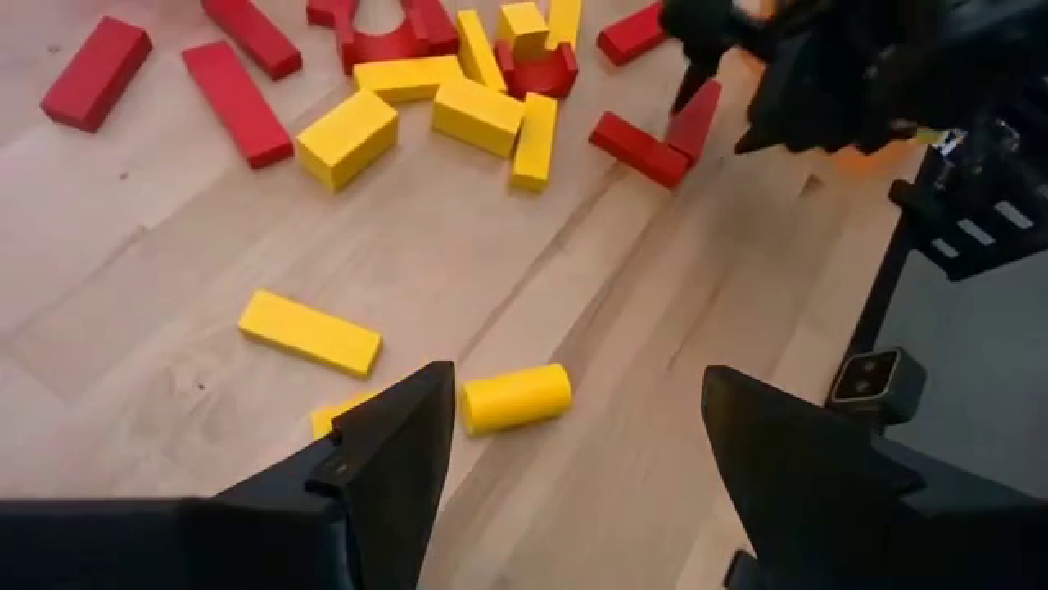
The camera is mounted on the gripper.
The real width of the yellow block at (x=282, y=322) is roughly 2.6 centimetres.
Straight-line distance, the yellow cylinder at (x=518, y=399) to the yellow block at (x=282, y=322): 14.1 centimetres.
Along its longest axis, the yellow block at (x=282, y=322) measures 7.7 centimetres.
